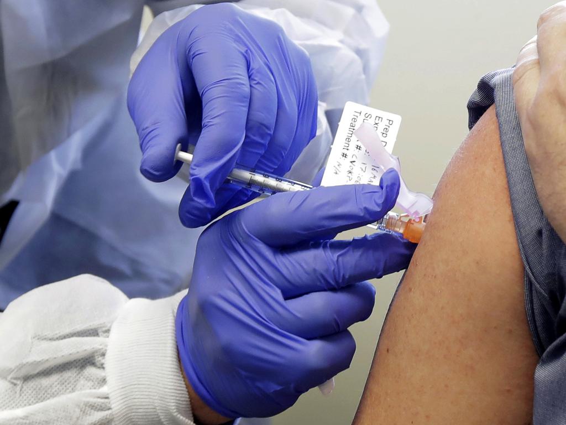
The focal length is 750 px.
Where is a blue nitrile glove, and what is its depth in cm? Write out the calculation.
Position in the image: (283, 295)
Opposite edges: (199, 395), (390, 171)
Apparent size = sqrt((390 - 199)^2 + (395 - 171)^2) = 294 px
Physical size: about 14.7 cm
Depth = focal length * physical size / apparent size = 750 * 14.7 / 294 = 37.5 cm
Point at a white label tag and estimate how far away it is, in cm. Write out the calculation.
Position in the image: (354, 150)
Opposite edges: (336, 185), (378, 110)
Apparent size = sqrt((378 - 336)^2 + (185 - 110)^2) = 86 px
Physical size: about 4.2 cm
Depth = focal length * physical size / apparent size = 750 * 4.2 / 86 = 36.6 cm
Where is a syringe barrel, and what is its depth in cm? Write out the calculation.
Position in the image: (264, 182)
Opposite edges: (228, 176), (312, 187)
Apparent size = sqrt((312 - 228)^2 + (187 - 176)^2) = 85 px
Physical size: about 4.4 cm
Depth = focal length * physical size / apparent size = 750 * 4.4 / 85 = 38.8 cm
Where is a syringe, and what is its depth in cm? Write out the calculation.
Position in the image: (293, 186)
Opposite edges: (174, 154), (421, 232)
Apparent size = sqrt((421 - 174)^2 + (232 - 154)^2) = 259 px
Physical size: about 13.5 cm
Depth = focal length * physical size / apparent size = 750 * 13.5 / 259 = 39.1 cm
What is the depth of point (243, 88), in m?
0.398
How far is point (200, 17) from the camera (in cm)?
43.8
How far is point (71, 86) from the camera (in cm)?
47.7
